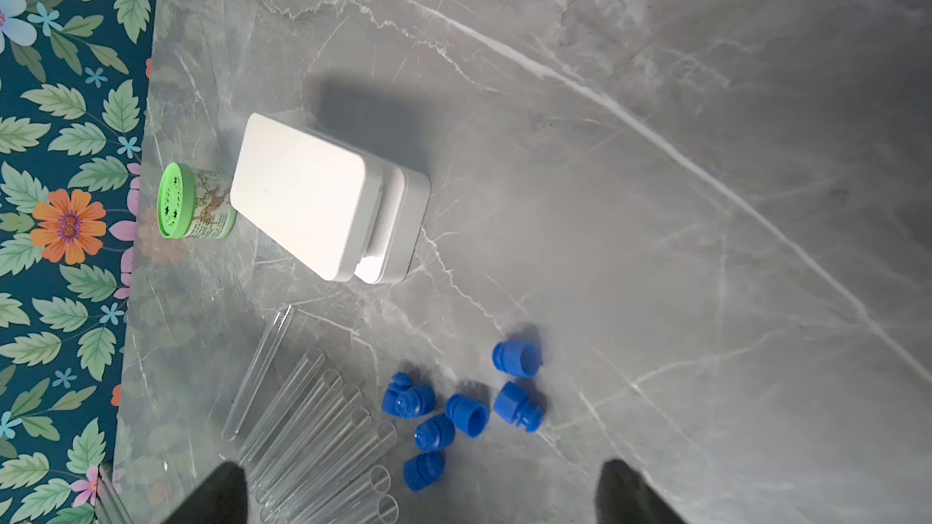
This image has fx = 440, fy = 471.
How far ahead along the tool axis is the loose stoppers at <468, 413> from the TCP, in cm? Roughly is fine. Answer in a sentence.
Projected onto the approach axis, the distance from the fingertips to the loose stoppers at <468, 413> comes to 10cm.
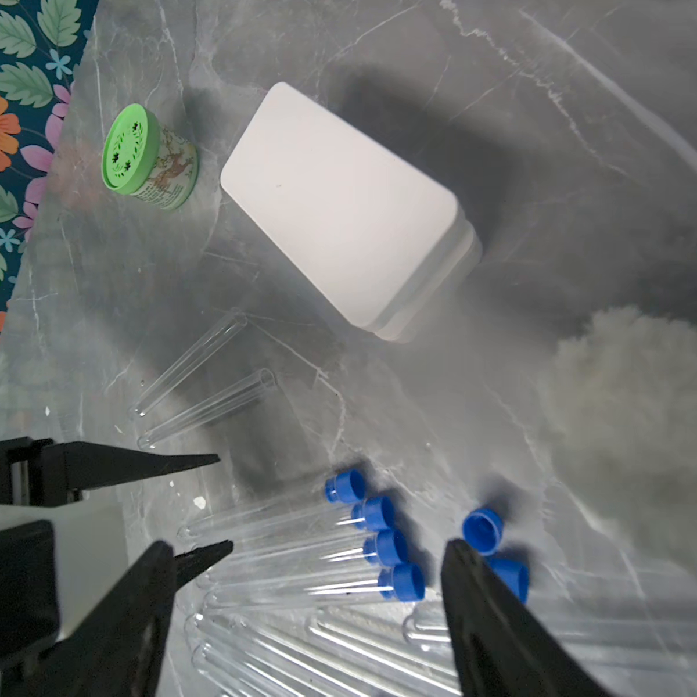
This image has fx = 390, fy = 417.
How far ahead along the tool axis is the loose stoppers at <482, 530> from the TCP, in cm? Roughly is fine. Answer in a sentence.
Projected onto the approach axis, the distance from the fingertips to the loose stoppers at <482, 530> comes to 6cm.
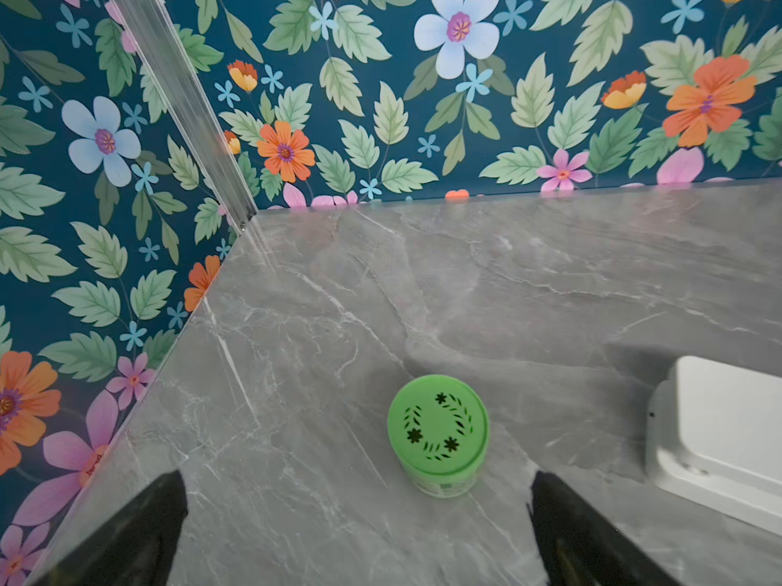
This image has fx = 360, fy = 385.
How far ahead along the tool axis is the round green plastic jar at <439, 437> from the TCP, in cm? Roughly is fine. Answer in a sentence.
Projected onto the approach axis, the distance from the fingertips to the round green plastic jar at <439, 437> comes to 11cm.
